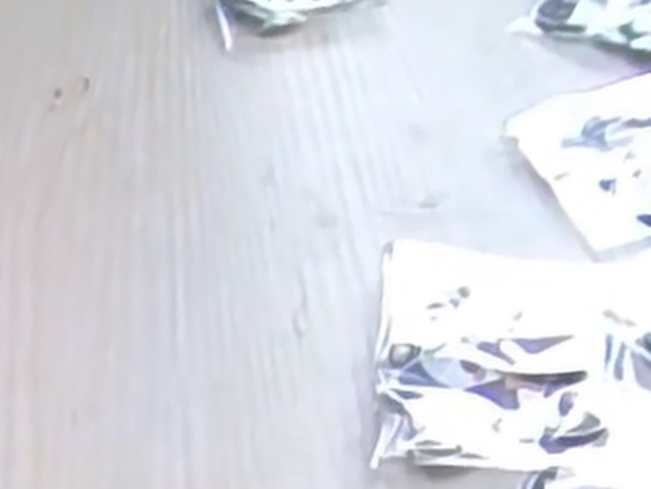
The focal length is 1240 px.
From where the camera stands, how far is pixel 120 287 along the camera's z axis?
0.330m

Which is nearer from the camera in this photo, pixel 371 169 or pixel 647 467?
pixel 647 467

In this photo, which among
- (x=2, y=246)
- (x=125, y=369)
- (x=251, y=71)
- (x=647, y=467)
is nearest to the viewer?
(x=647, y=467)

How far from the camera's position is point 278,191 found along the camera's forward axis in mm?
348

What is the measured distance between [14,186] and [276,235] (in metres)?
0.083

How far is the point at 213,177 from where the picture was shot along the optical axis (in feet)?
1.190

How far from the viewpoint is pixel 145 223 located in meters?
0.348

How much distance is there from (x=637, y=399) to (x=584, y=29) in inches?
6.17

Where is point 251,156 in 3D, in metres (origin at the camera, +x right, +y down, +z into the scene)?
(-0.022, -0.026, 0.365)

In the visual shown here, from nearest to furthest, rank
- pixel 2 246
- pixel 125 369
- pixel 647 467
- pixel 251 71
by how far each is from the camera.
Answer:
1. pixel 647 467
2. pixel 125 369
3. pixel 2 246
4. pixel 251 71

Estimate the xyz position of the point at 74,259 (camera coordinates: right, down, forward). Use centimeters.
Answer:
(-7.0, 0.4, 34.1)

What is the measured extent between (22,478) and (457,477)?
0.320ft

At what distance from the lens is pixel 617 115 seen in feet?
1.178

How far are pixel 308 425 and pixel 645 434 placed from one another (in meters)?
0.075

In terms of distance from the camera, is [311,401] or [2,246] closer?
[311,401]

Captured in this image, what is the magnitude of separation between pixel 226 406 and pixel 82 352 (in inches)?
1.73

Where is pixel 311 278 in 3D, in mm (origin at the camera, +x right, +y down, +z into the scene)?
(-4, 9, 324)

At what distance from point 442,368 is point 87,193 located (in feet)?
0.409

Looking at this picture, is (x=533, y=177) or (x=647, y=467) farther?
(x=533, y=177)

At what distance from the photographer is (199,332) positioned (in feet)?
1.019

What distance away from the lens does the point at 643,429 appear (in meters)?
0.277

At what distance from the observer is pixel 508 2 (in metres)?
0.411

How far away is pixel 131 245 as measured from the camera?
0.342m
